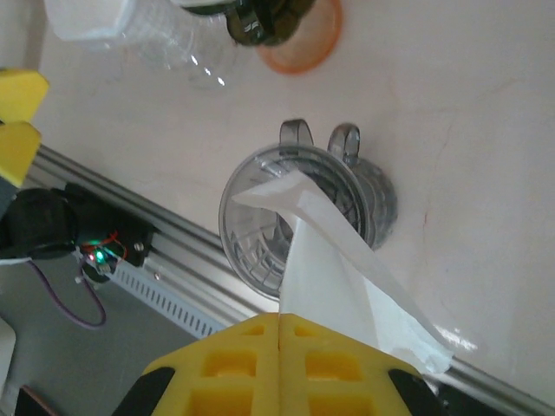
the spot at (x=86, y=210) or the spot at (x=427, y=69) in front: The spot at (x=427, y=69)
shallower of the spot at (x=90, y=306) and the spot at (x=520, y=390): The spot at (x=520, y=390)
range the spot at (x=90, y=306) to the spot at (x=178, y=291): 20 cm
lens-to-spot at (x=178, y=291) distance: 49 cm
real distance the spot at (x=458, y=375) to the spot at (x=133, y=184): 48 cm
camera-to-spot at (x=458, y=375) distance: 34 cm
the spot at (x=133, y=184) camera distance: 52 cm
